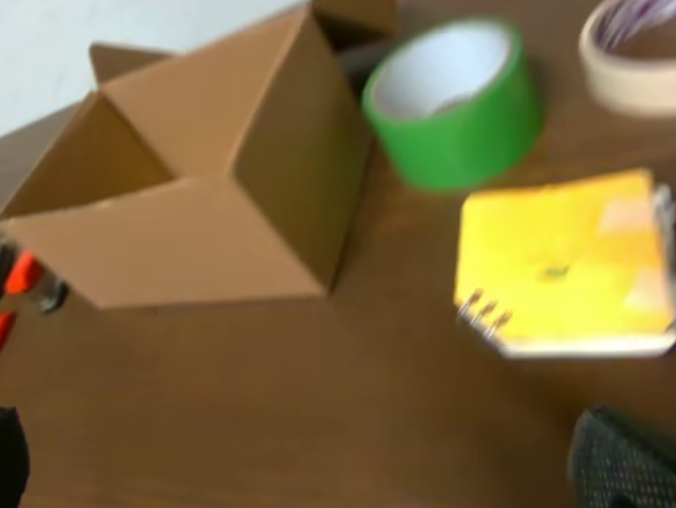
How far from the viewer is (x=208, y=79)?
384 millimetres

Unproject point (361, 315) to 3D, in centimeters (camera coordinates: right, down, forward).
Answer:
(1.1, 3.1, 29.4)

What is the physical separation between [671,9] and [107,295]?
382 mm

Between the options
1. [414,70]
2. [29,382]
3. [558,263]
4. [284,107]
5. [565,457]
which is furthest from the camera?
[29,382]

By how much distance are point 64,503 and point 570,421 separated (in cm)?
25.5

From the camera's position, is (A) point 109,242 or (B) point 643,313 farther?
(A) point 109,242

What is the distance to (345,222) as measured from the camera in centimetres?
33.8

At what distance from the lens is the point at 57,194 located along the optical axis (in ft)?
1.209

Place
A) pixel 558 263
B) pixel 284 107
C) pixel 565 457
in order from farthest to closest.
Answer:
pixel 284 107 → pixel 558 263 → pixel 565 457

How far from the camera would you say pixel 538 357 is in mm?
240

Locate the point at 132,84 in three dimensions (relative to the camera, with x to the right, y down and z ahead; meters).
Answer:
(-0.148, -0.122, 0.399)

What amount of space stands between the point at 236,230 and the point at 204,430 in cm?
10.4

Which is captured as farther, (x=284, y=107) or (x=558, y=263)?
(x=284, y=107)

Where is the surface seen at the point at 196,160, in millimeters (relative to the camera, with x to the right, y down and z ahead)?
(-114, -75, 451)

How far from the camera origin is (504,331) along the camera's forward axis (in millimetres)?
241

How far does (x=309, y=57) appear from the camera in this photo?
0.321 metres

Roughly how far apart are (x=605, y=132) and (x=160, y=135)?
307 mm

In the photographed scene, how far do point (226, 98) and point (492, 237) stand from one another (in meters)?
0.218

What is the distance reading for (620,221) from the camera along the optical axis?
0.246m

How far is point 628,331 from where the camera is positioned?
0.219 metres

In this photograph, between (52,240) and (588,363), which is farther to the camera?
(52,240)

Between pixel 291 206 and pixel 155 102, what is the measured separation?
0.185 meters

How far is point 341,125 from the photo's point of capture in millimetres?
347
